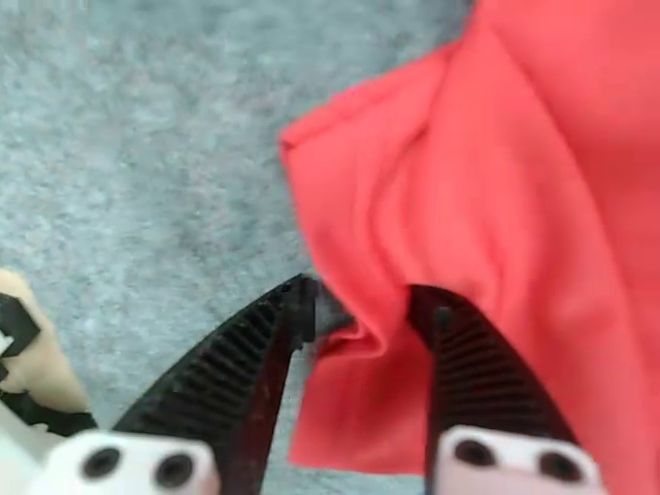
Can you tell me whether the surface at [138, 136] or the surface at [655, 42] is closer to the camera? The surface at [655, 42]
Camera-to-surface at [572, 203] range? 0.096 metres
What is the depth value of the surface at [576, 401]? 0.114 metres
